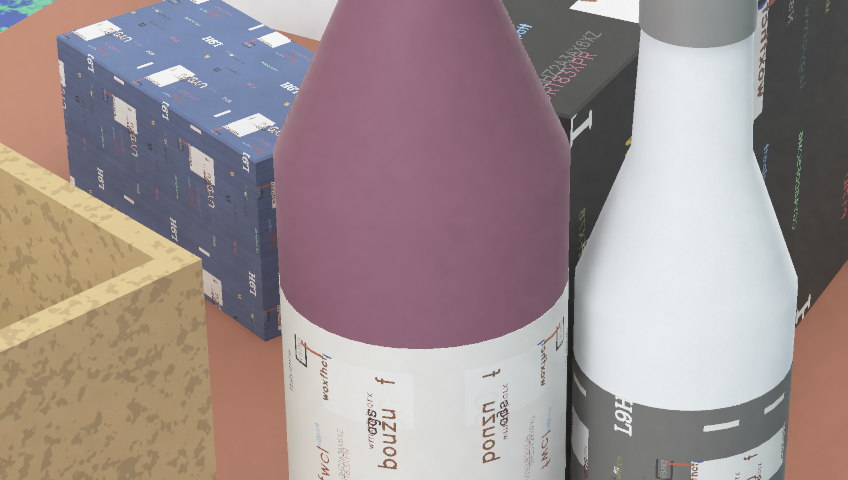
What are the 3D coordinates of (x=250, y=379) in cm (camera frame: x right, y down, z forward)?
(-6.1, 4.9, 88.4)

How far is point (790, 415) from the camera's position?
2.822ft

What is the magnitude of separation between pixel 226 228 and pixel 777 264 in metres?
0.292

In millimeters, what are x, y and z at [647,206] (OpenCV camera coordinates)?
(58, -9, 647)

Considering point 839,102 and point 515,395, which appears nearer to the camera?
point 515,395

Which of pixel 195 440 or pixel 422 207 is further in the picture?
pixel 195 440

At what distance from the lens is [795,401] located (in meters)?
0.867

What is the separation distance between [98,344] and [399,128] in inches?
3.56

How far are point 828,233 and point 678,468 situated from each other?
267mm

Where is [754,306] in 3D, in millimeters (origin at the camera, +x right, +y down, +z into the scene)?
(86, 17, 652)

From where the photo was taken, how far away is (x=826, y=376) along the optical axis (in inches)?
34.67

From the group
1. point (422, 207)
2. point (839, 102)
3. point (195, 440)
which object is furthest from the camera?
point (839, 102)

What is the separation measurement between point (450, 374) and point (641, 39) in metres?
0.098

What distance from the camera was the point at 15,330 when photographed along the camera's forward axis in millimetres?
596

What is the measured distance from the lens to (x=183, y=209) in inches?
36.23

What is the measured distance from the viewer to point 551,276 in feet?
2.081

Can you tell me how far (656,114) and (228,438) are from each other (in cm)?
26.9

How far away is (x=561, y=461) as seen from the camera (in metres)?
0.674

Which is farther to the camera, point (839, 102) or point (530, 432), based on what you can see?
point (839, 102)

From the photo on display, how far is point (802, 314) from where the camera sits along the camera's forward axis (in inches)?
35.84

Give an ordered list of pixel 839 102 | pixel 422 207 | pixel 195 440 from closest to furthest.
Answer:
1. pixel 422 207
2. pixel 195 440
3. pixel 839 102

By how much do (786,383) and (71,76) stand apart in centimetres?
37.9

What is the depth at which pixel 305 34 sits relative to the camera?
1.123 metres
